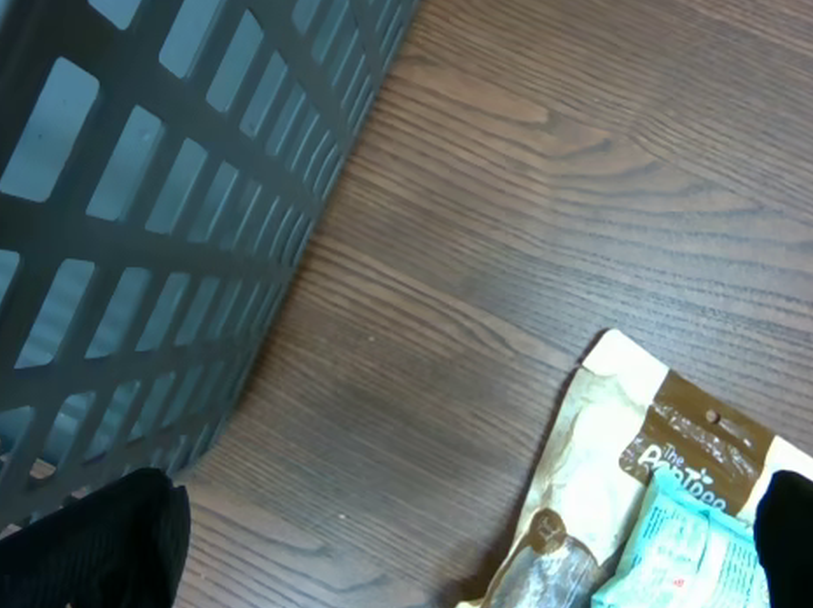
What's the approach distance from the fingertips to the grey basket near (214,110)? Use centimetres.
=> 9.9 cm or so.
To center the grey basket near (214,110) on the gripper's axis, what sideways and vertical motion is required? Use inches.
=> Shift 2.7 in left and 2.0 in up.
